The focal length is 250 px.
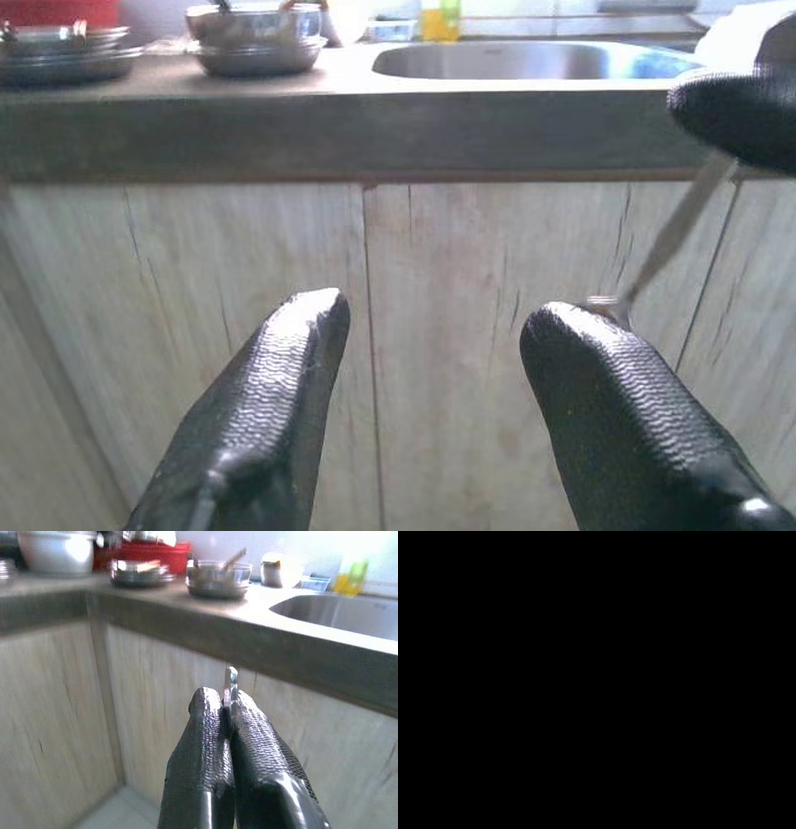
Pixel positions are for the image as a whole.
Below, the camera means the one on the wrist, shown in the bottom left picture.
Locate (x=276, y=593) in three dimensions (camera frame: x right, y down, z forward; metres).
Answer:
(0.214, -0.228, 0.692)

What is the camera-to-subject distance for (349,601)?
29.08 inches

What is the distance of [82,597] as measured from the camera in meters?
0.65

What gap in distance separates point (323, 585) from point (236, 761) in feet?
2.74

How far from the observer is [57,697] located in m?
0.68

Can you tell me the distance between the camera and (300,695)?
42.0 cm

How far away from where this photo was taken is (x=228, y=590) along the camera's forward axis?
0.54m

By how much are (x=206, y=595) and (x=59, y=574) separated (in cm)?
53.7

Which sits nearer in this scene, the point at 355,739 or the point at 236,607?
the point at 355,739

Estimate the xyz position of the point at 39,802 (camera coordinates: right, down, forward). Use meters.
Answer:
(-0.475, 0.376, 0.756)

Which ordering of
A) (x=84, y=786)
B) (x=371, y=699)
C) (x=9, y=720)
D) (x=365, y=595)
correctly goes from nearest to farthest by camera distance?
(x=371, y=699) → (x=9, y=720) → (x=365, y=595) → (x=84, y=786)

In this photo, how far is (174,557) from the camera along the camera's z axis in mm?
882

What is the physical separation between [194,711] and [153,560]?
907 millimetres

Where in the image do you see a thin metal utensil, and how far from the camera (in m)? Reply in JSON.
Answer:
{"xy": [231, 678], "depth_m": 0.084}

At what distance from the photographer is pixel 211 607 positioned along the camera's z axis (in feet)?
1.63

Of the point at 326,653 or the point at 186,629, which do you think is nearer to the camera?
the point at 326,653

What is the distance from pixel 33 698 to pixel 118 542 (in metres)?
0.60

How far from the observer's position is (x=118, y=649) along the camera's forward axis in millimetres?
703
